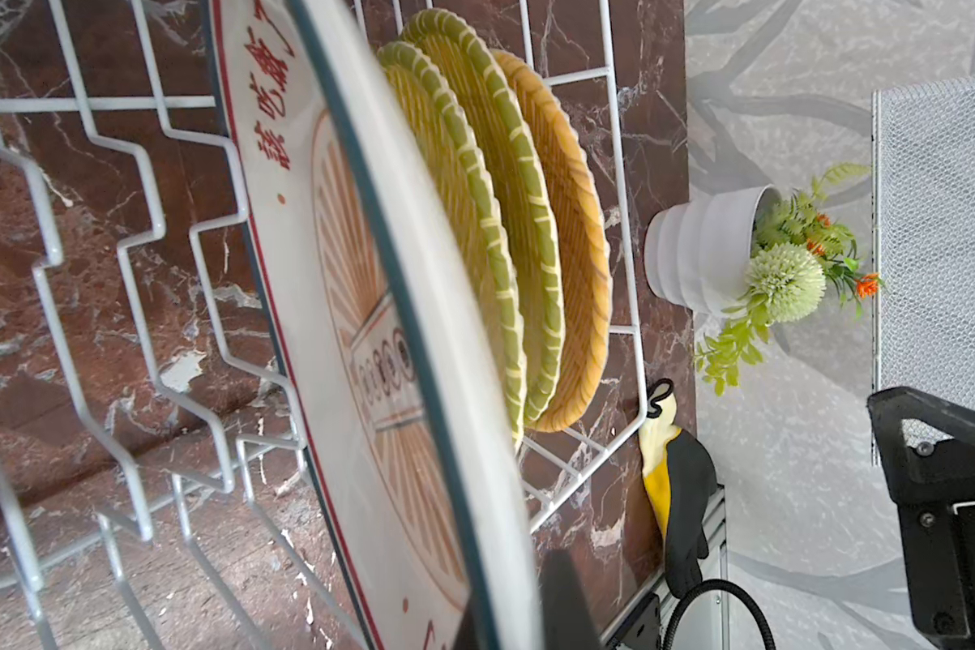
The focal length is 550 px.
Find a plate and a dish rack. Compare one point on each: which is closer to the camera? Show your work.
Plate: at (442, 130), depth ≈ 17.9 cm
Dish rack: at (242, 447), depth ≈ 26.5 cm
Compare the depths: 17.9 < 26.5
Answer: plate
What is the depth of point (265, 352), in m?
0.28
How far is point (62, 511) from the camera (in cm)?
21.6
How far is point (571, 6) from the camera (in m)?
0.47
